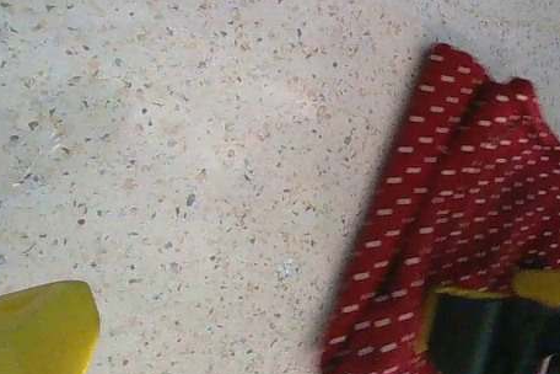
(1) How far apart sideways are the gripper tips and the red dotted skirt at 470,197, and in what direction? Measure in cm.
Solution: right: 8.7
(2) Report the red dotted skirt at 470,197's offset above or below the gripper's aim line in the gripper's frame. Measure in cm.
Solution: down: 9.7
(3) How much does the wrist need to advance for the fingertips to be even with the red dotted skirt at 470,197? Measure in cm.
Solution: 18.1
